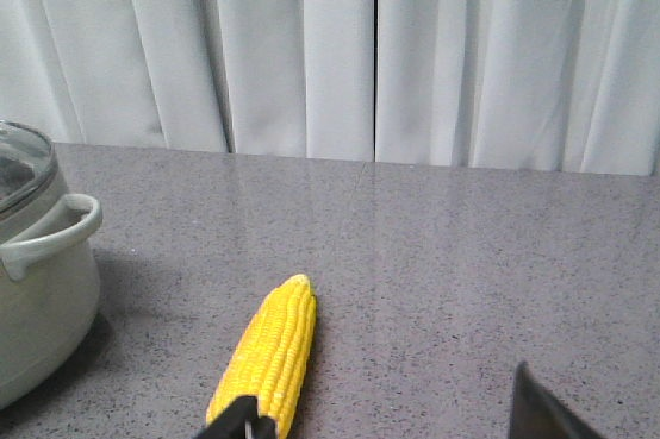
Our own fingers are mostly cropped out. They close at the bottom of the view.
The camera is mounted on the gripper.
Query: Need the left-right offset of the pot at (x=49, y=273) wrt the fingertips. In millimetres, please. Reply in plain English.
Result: For the fingers to line up with the pot at (x=49, y=273), the hand should shift 215 millimetres left.
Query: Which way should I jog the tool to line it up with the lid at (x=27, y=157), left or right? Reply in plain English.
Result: In this image, the lid at (x=27, y=157) sits on the gripper's left.
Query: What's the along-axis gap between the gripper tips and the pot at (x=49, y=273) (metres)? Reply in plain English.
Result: The axial distance from the jaws to the pot at (x=49, y=273) is 0.255 metres.
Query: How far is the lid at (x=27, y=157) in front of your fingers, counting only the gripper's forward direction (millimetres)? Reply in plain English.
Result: Projected onto the approach axis, the distance from the fingertips to the lid at (x=27, y=157) comes to 335 millimetres.
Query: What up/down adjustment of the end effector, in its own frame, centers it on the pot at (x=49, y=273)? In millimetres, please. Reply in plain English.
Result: In the end effector's frame, the vertical correction needed to align with the pot at (x=49, y=273) is 63 millimetres down.
